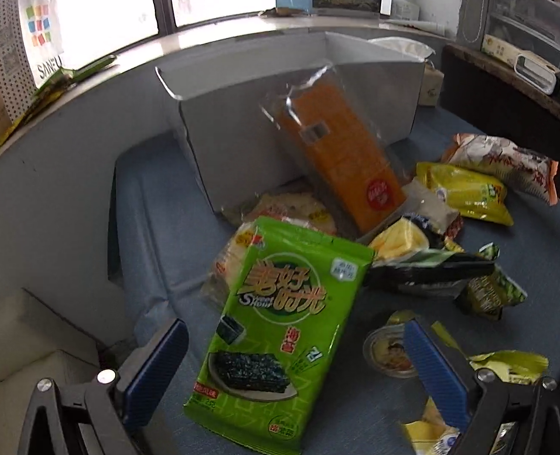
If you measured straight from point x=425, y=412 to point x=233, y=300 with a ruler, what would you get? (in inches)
Looks like 5.9 in.
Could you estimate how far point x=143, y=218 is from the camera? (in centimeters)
Somewhere near 26.2 cm.
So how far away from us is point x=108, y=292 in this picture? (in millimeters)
I'd estimate 544 mm.
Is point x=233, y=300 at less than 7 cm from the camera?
no
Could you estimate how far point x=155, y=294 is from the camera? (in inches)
I'd estimate 7.9 in.
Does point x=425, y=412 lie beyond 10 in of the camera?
no
